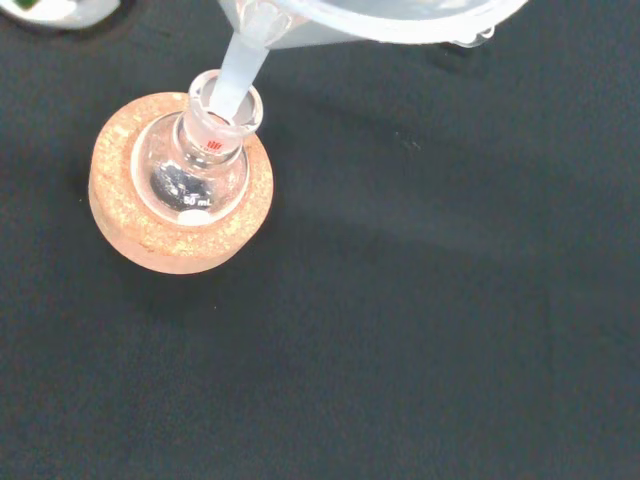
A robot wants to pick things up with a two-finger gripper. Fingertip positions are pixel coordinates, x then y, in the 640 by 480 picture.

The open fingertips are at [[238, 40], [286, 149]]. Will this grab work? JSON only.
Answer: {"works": true}

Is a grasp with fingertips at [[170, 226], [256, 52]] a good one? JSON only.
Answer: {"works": true}

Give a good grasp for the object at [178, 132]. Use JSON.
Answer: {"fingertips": [[171, 71], [270, 130]]}

